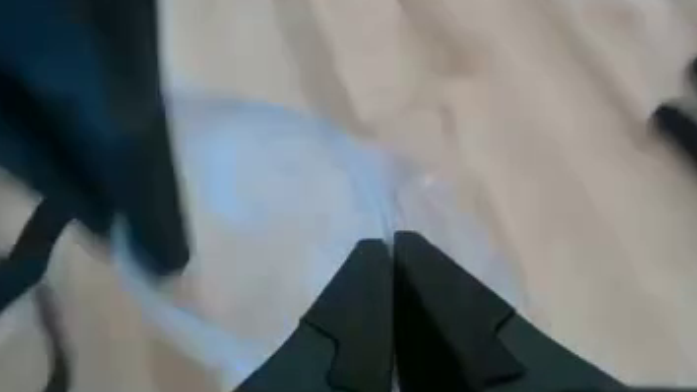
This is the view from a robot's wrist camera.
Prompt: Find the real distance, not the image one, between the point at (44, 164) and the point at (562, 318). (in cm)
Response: Going straight from the point at (44, 164) to the point at (562, 318) covers 20.0 cm.

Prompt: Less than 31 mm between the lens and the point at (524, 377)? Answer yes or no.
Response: No

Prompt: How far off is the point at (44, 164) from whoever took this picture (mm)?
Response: Seen from the camera, the point at (44, 164) lies at a depth of 131 mm.

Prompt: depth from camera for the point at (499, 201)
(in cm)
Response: The point at (499, 201) is at a depth of 28.5 cm.

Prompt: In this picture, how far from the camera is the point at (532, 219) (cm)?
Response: Relative to the camera, the point at (532, 219) sits at a depth of 28.1 cm.

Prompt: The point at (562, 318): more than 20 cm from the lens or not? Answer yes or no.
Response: Yes

